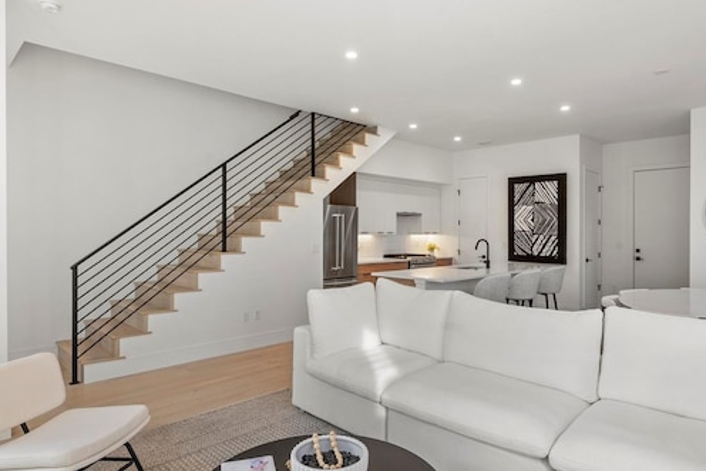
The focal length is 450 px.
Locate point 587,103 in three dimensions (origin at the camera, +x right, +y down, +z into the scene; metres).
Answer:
(2.70, -1.52, 5.08)

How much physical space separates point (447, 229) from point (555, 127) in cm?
287

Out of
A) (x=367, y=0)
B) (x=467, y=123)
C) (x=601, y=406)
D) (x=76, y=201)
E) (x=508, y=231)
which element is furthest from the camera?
(x=508, y=231)

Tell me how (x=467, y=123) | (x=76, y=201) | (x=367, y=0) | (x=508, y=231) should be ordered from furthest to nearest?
1. (x=508, y=231)
2. (x=467, y=123)
3. (x=76, y=201)
4. (x=367, y=0)

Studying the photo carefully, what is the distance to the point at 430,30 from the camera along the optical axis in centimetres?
332

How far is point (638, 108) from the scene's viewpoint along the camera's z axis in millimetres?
5257

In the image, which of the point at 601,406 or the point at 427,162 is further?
the point at 427,162

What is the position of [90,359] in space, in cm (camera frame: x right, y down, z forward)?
(-241, 114, 426)

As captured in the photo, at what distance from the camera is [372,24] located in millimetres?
3247

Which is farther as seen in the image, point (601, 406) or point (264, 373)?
point (264, 373)

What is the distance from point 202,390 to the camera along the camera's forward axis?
12.6 feet

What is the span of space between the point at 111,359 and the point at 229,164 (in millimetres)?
2847

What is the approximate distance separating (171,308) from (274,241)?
137 cm

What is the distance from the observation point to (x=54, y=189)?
187 inches

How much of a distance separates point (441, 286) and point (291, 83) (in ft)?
8.93

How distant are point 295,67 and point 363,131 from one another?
251 cm

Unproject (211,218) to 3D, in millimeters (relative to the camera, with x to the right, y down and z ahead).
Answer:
(-1821, -220, 5919)

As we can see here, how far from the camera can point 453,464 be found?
2264 millimetres

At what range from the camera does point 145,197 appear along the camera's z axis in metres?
5.34

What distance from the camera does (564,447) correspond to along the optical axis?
1.86 metres

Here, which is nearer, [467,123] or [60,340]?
[60,340]

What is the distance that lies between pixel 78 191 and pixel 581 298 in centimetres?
681

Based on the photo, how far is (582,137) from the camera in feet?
22.0
